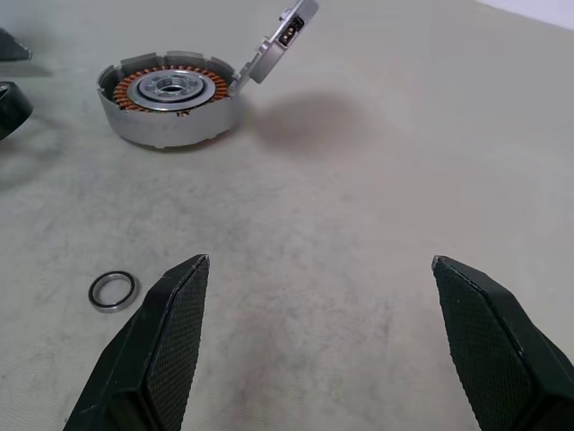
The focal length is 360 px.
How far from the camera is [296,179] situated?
213 millimetres

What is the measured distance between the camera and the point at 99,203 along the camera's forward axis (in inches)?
7.28

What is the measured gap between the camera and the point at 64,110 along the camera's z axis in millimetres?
250

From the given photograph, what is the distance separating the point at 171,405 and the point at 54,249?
4.89 inches

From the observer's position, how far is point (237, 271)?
161 millimetres

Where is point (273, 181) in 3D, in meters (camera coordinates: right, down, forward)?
(-0.004, -0.019, 0.209)

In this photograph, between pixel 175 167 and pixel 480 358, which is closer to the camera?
pixel 480 358

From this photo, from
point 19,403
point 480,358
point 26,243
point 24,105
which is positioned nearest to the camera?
point 480,358

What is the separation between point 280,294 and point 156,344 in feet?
0.295

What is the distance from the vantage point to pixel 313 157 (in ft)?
0.755

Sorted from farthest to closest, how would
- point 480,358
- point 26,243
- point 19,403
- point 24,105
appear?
point 24,105 → point 26,243 → point 19,403 → point 480,358

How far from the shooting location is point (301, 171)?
8.64 inches

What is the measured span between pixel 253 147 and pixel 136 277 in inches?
4.61

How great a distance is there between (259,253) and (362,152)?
0.371 ft

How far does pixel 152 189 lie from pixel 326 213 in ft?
0.319

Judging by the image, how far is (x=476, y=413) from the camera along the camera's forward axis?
0.255 feet

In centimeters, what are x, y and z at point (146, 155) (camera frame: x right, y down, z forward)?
(-8.3, -3.6, 21.9)

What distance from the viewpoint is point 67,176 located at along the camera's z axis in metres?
0.199

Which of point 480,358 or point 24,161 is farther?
point 24,161

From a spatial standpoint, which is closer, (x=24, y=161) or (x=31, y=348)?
(x=31, y=348)

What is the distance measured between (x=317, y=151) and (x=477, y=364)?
0.176m

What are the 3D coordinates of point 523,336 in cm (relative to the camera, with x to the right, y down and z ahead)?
(4.7, 2.4, 6.8)

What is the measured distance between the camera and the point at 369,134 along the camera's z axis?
0.841 ft
